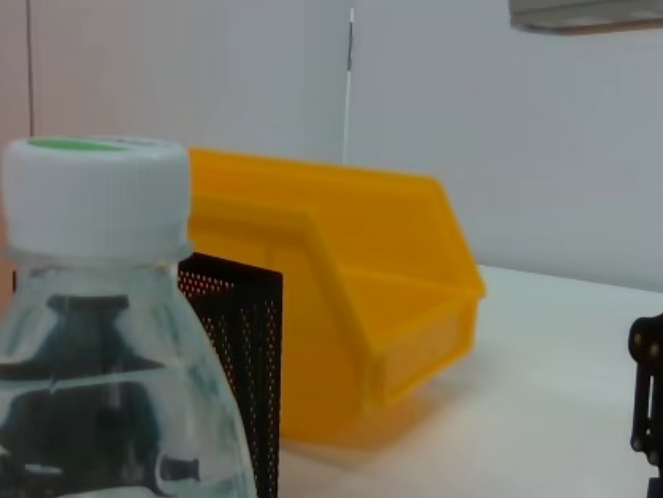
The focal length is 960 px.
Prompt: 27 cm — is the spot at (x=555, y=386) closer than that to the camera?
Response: No.

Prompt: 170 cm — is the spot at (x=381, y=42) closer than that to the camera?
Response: Yes.

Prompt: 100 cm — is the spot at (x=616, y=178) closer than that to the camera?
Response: Yes.

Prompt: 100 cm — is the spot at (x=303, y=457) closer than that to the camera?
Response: Yes.

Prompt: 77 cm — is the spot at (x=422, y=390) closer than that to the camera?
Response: Yes.

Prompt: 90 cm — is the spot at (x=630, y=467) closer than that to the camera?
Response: Yes.

